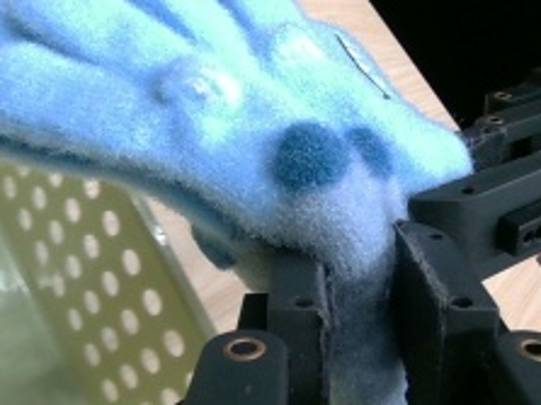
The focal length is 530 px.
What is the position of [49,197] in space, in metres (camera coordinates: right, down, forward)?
(-0.081, -0.001, 0.202)

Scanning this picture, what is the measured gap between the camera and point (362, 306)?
0.298ft

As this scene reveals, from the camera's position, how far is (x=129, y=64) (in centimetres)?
9.2

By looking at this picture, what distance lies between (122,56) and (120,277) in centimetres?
10.6

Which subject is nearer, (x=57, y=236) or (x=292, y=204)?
(x=292, y=204)

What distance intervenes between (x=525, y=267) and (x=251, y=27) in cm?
50.7

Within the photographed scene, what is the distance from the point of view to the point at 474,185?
117mm

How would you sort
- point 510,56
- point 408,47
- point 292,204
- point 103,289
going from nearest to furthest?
point 292,204, point 103,289, point 510,56, point 408,47

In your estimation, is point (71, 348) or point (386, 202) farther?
point (71, 348)

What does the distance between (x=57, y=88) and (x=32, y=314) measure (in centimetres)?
15.6

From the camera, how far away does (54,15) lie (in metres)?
0.09

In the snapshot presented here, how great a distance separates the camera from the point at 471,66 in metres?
0.66

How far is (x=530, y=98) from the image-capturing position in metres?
0.17

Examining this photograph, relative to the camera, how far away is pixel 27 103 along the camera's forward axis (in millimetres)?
88

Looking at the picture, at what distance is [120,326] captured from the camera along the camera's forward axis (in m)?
0.19

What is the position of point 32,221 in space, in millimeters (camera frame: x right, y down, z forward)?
(-92, 8, 212)

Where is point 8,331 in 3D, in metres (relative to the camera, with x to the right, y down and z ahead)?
(-0.101, 0.050, 0.209)

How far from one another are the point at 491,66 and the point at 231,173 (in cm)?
64.8

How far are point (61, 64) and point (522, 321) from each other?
1.550 ft

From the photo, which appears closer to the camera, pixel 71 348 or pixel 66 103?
pixel 66 103

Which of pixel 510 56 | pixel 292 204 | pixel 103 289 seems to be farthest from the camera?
pixel 510 56

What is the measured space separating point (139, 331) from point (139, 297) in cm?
1.2

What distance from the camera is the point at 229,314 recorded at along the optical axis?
0.28 metres
